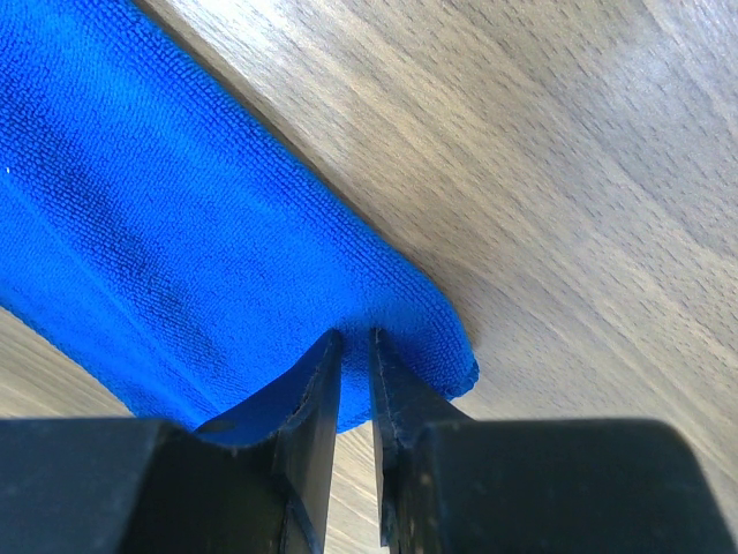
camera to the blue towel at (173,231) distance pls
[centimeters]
13.9 cm

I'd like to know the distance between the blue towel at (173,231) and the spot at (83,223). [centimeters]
2.9 cm

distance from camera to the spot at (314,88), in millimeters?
108 mm

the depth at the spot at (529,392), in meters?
0.154 m

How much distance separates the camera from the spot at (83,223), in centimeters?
14.0 cm

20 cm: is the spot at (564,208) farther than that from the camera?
No

